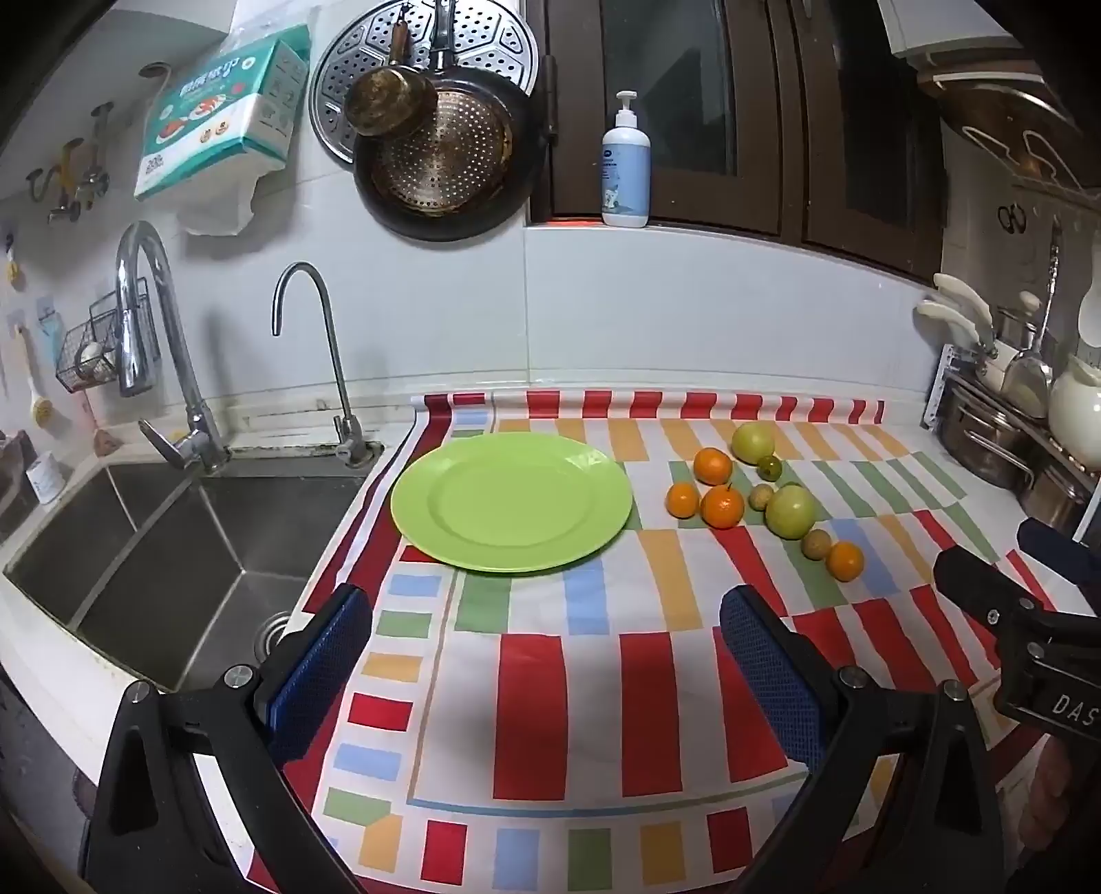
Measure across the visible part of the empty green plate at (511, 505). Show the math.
Real size: about 21.8 cm
Edge pixels: (390, 503), (632, 503)
Size in the image = 632 - 390 = 242 px
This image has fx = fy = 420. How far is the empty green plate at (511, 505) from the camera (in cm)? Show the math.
Depth = focal length * real size / size in the image = 420 * 21.8 / 242 = 37.8 cm
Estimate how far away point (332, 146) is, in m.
0.365
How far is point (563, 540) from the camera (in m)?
0.339
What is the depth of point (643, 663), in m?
0.251
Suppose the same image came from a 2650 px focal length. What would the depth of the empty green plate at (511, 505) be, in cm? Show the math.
Depth = focal length * real size / size in the image = 2650 * 21.8 / 242 = 238.7 cm
